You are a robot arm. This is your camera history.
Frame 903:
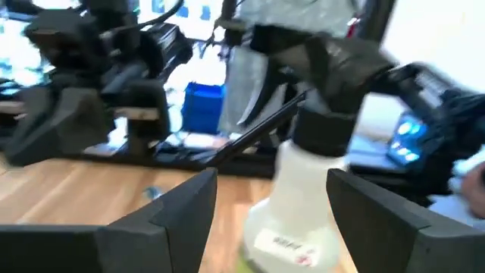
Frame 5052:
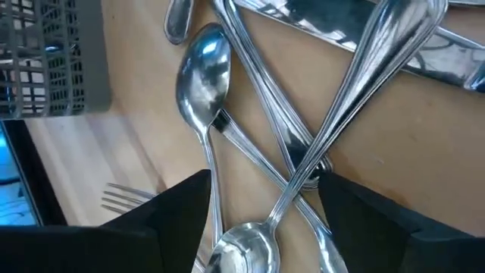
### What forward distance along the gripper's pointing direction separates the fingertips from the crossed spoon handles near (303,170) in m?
Along the tool axis, the crossed spoon handles near (303,170) sit beyond the tool tip by 0.013 meters.

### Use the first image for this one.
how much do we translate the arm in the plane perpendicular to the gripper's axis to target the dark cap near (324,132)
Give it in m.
You point straight at the dark cap near (324,132) after moving 0.040 meters right and 0.007 meters up.

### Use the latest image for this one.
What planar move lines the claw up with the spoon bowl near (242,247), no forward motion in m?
Centering the claw on the spoon bowl near (242,247) means moving it 0.011 meters left and 0.047 meters down.

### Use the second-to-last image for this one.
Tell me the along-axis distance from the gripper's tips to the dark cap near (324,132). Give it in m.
The gripper's remaining advance to be level with the dark cap near (324,132) is 0.049 meters.

